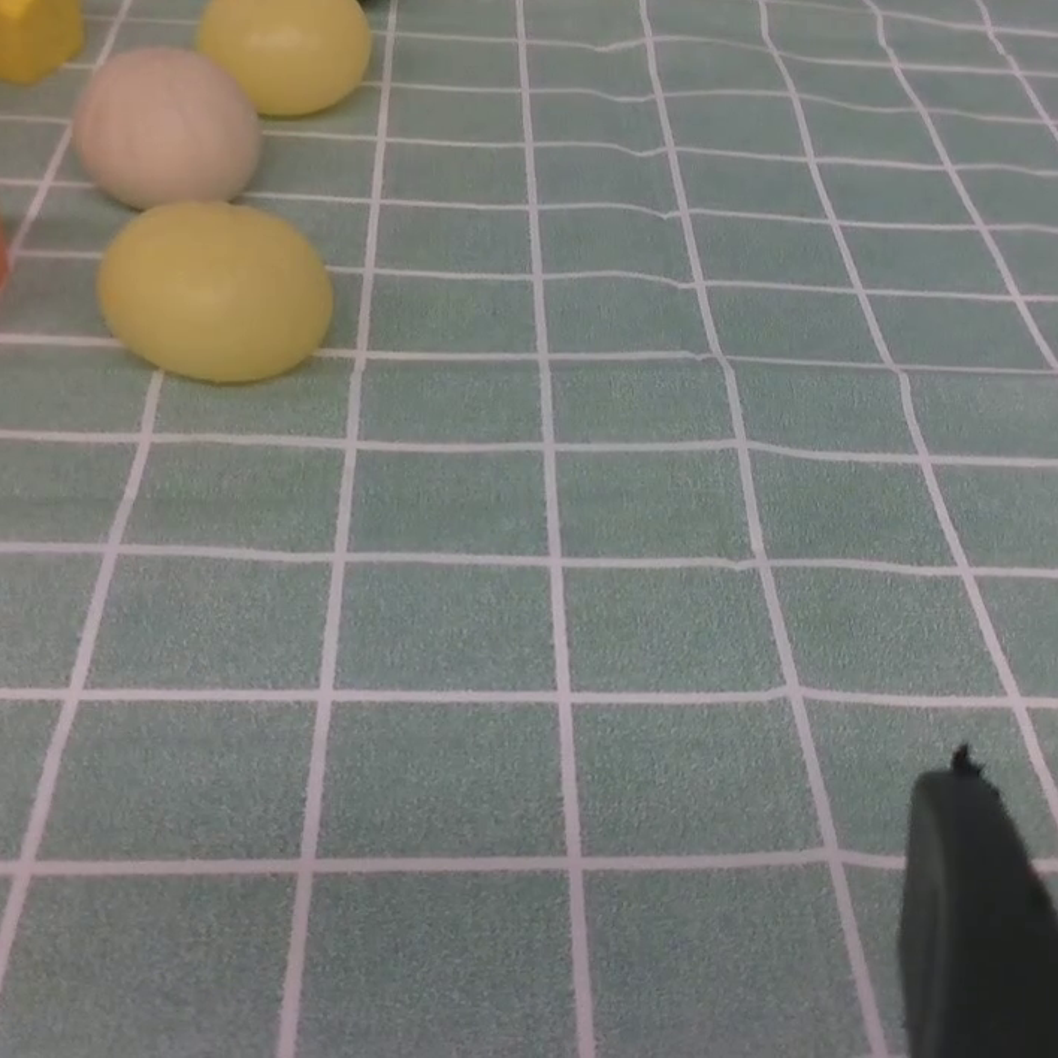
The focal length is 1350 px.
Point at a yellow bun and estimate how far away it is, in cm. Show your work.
Pixel: (211, 283)
Opposite edges: (99, 292), (332, 292)
Size in the image = 332 - 99 = 233 px
Physical size ≈ 5.6 cm
Distance from the camera = focal length · physical size / size in the image = 1350 · 5.6 / 233 = 32.4 cm
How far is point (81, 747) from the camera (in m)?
0.259
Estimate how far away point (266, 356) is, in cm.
33.5
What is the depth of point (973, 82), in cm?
50.3
